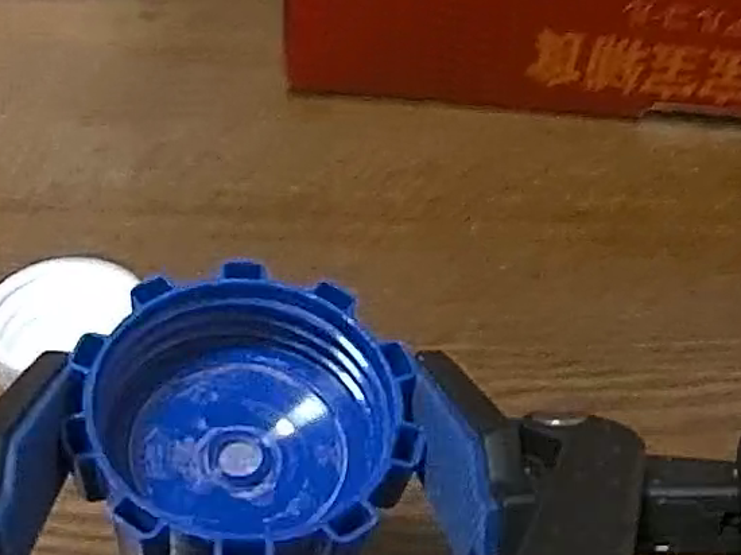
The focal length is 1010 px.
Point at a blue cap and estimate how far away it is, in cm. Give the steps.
Pixel: (240, 423)
Edge pixels: (79, 475), (415, 369)
Apparent span = √((415 - 79)² + (475 - 369)²) = 352 px
True span ≈ 5.0 cm
Depth = focal length × true span / apparent span = 1010 × 5.0 / 352 = 14.3 cm
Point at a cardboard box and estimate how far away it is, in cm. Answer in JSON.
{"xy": [404, 4], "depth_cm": 33.0}
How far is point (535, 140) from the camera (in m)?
0.33
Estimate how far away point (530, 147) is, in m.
0.33
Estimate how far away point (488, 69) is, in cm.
33.9
